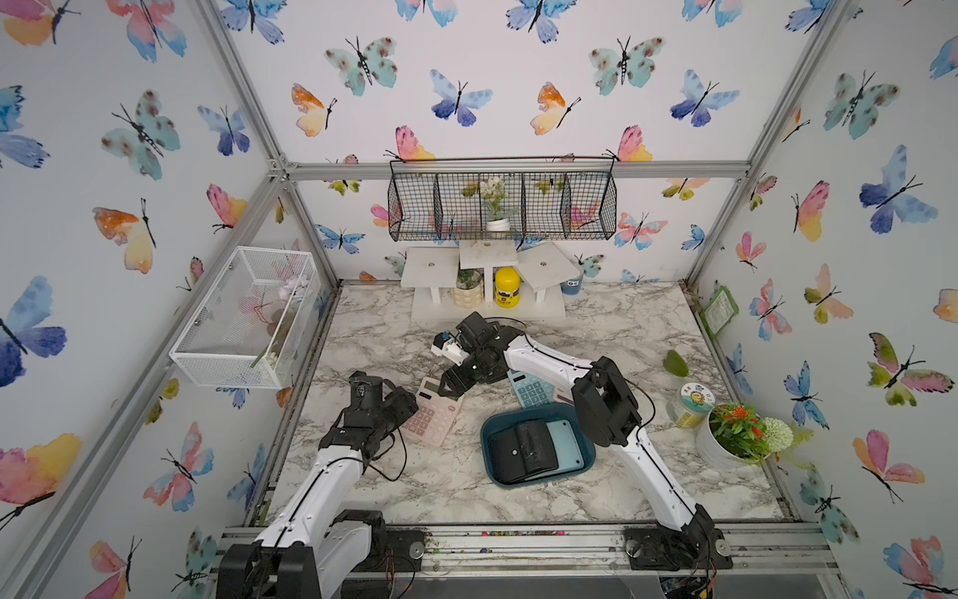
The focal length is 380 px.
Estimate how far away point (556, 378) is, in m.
0.652
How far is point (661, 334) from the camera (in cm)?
110.5
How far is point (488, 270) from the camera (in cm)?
106.7
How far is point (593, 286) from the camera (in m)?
1.230
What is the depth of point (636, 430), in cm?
64.3
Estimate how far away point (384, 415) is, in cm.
73.6
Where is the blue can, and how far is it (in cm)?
(572, 287), 116.8 cm
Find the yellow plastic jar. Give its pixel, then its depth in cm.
(507, 280), 107.2 cm
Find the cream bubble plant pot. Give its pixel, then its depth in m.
(468, 292), 1.100 m
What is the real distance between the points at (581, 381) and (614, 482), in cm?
36.9
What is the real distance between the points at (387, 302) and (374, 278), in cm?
13.1
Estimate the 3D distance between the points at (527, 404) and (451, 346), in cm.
24.2
